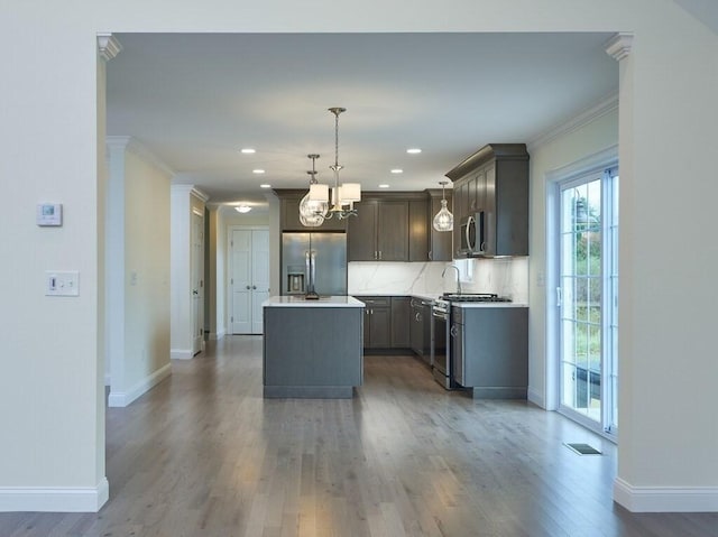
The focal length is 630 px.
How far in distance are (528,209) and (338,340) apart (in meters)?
2.19

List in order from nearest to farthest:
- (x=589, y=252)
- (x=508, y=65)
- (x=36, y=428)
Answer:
(x=36, y=428) → (x=508, y=65) → (x=589, y=252)

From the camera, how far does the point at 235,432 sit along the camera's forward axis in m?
4.70

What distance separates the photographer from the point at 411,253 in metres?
9.45

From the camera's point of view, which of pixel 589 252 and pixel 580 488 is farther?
pixel 589 252

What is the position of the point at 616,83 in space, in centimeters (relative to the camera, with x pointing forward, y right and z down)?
(402, 164, -118)

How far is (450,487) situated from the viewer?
3500 mm

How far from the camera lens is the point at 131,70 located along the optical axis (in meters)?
3.79

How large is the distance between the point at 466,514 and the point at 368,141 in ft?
12.0

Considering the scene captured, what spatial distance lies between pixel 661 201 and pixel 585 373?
2219 mm

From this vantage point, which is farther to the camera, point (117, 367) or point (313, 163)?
point (313, 163)

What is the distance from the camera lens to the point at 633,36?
317 centimetres

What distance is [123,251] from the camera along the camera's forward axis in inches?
225

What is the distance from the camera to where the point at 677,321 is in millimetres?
3176

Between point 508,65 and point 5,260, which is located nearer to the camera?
point 5,260

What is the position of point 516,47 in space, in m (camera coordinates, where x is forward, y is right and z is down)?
(3.37, 0.84, -1.18)

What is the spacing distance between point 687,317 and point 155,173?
5.40 meters

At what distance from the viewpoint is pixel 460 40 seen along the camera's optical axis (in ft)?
10.7

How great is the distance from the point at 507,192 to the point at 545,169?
0.48m

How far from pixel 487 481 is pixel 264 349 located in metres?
2.93

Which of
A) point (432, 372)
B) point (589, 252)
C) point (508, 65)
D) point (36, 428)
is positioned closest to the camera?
point (36, 428)

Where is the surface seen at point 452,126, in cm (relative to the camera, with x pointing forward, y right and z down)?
(521, 77, -117)

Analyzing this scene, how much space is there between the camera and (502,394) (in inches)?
236
